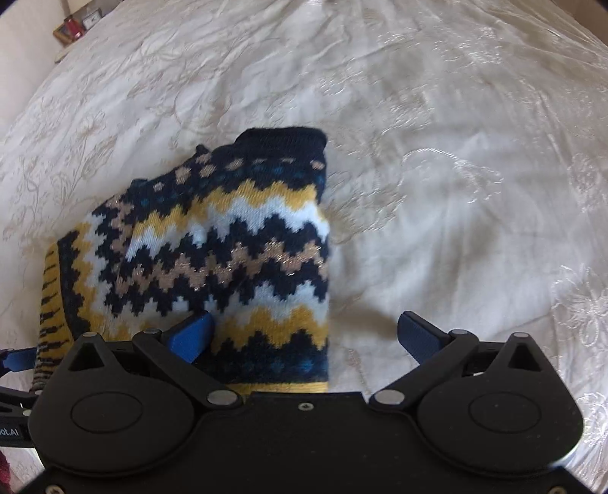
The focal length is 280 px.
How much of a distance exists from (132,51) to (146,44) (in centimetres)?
3.0

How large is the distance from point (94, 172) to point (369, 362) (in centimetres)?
29.9

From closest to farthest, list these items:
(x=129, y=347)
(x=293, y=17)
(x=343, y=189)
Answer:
(x=129, y=347) → (x=343, y=189) → (x=293, y=17)

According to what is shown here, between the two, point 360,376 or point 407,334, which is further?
point 360,376

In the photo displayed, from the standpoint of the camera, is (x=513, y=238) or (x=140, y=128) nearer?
(x=513, y=238)

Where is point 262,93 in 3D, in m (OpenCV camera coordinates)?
(-0.041, -0.141, 0.224)

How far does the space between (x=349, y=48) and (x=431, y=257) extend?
0.236 metres

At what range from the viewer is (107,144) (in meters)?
0.234

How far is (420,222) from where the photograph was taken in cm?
16.4

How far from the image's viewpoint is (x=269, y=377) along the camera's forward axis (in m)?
0.126

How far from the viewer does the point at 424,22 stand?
27.0 centimetres

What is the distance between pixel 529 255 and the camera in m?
0.148

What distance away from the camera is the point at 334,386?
0.136 m

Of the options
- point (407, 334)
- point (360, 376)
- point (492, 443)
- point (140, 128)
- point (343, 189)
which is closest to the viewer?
point (492, 443)

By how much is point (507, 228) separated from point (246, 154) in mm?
185

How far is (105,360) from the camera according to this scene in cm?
6.2

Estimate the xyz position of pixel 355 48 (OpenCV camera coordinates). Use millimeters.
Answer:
(50, -214, 241)

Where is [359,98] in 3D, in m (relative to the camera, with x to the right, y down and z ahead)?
(0.043, -0.127, 0.209)

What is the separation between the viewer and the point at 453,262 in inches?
5.99

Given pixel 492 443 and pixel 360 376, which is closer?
pixel 492 443

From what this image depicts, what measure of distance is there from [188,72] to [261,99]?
5.51 inches

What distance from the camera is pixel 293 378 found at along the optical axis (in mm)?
126

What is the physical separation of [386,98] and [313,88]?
6.4 cm
